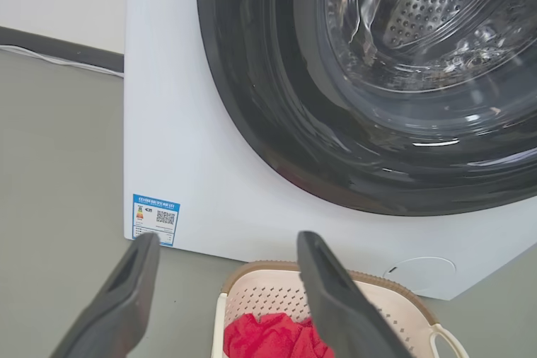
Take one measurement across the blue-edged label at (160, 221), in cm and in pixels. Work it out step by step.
Actual span ≈ 6.6 cm
Edge pixels: (133, 216), (176, 225)
Span in pixels = √((176 − 133)² + (225 − 216)²) = 44 px
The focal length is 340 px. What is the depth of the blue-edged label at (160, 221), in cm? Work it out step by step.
Depth = focal length × actual span ÷ span in pixels = 340 × 6.6 ÷ 44 = 51.0 cm
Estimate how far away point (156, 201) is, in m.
0.49
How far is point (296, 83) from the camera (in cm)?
33.7
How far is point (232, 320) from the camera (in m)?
0.47
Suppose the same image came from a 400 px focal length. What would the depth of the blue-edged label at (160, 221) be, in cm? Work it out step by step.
Depth = focal length × actual span ÷ span in pixels = 400 × 6.6 ÷ 44 = 60.0 cm
